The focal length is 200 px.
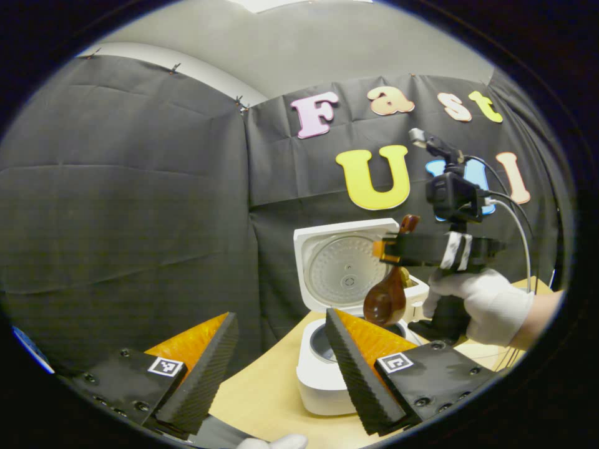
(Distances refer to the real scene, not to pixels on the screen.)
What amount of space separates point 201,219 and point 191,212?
6.3 centimetres

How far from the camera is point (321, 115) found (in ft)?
3.382

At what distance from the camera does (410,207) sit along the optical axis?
852 millimetres

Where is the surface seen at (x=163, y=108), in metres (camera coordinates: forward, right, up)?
(0.613, -0.610, 0.630)

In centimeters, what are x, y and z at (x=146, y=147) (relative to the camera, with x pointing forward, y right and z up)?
(56.6, -60.1, 36.0)

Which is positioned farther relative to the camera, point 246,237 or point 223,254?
point 246,237

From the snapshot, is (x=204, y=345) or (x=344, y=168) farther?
(x=344, y=168)

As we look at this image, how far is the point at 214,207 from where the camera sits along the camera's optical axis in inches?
35.72

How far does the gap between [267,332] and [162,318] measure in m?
0.733

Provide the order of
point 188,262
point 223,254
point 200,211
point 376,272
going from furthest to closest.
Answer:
point 223,254, point 200,211, point 188,262, point 376,272

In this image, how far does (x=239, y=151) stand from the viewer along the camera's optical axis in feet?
3.689

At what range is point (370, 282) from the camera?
1.652ft

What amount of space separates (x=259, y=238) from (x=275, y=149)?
61.7 cm

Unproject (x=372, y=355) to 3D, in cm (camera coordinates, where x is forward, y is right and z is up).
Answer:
(7.9, 4.1, -7.7)

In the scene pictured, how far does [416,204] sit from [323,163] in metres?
0.538

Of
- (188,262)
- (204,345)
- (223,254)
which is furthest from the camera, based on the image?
(223,254)

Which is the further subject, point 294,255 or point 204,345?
point 294,255

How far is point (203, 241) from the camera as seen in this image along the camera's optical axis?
821mm

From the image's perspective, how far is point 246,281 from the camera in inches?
40.60

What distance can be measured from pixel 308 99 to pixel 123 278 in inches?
57.00

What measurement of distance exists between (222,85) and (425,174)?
2463mm

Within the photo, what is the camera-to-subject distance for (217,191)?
0.935 meters

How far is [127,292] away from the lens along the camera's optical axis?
457mm
